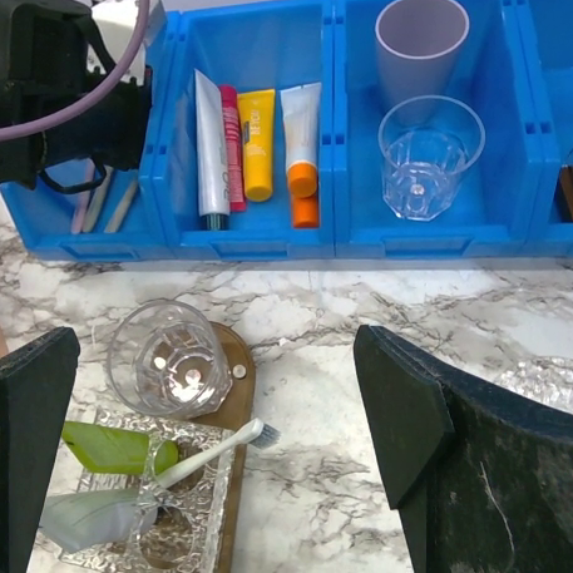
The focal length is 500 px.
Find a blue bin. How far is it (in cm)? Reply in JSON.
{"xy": [490, 187], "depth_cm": 44.3}
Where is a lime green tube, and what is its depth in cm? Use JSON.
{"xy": [108, 450], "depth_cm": 30.0}
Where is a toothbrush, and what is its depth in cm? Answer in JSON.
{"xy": [256, 434], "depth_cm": 26.1}
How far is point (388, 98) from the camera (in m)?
0.480
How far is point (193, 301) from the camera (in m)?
0.492
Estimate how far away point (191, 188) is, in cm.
48.0
